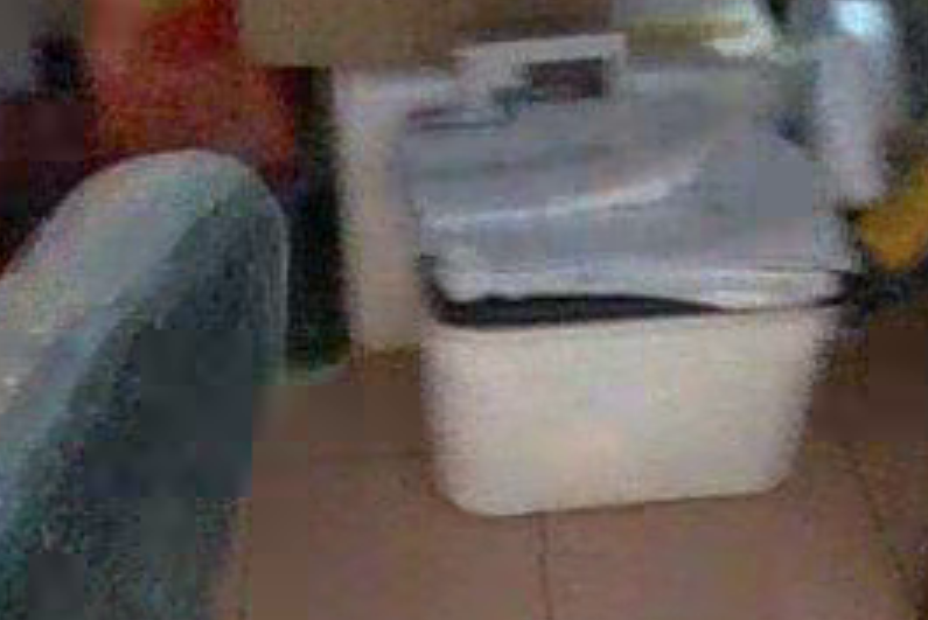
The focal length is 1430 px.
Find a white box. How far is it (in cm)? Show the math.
Location: (688, 404)
Endpoints: (429, 416), (807, 405)
Span in pixels = √((807 - 429)² + (416 - 405)²) = 378 px
Real span ≈ 28.5 cm
Distance = focal length · real span / span in pixels = 1430 · 28.5 / 378 = 107.8 cm
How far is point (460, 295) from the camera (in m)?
0.963
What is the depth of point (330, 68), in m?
1.116
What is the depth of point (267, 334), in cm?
9.7
